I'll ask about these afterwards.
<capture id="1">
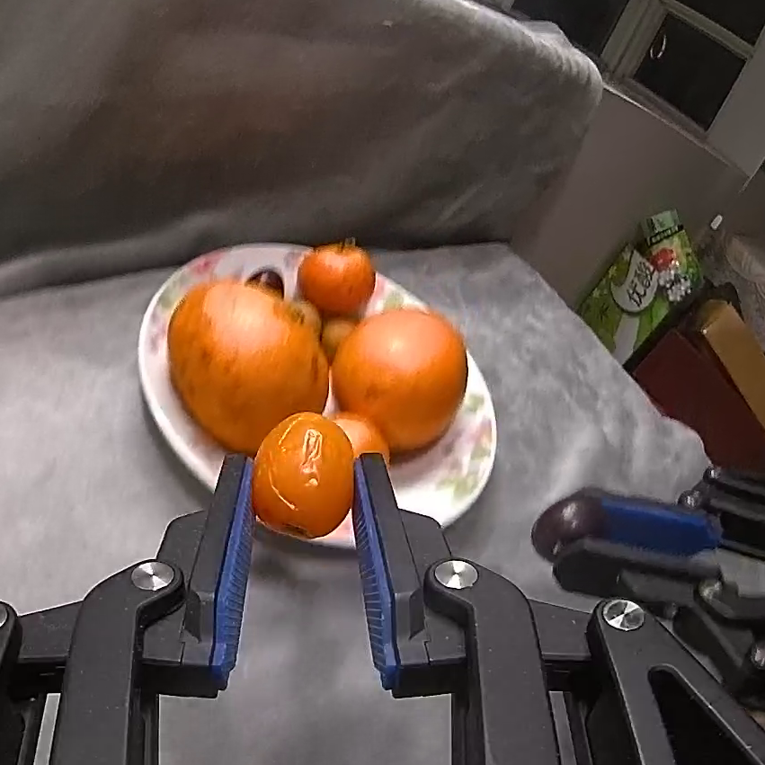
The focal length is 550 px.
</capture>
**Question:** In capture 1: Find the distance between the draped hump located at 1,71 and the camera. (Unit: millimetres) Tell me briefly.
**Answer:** It's roughly 190 millimetres from the lens.

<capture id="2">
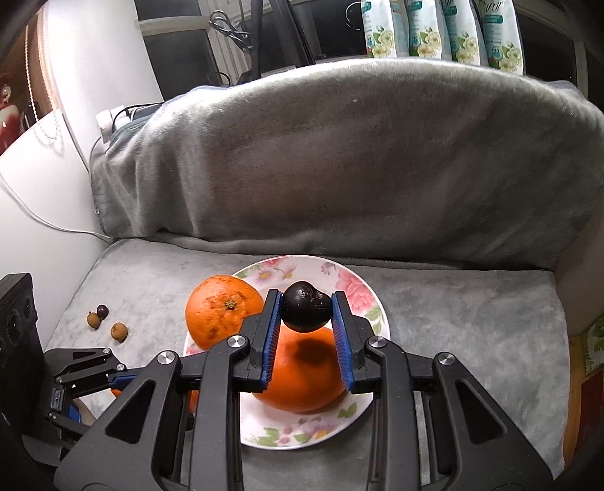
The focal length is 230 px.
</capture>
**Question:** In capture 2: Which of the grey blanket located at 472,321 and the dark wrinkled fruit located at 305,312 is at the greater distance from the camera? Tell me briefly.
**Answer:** The more distant is the grey blanket.

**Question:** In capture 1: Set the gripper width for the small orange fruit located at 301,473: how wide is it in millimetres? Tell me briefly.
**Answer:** Something like 21 millimetres.

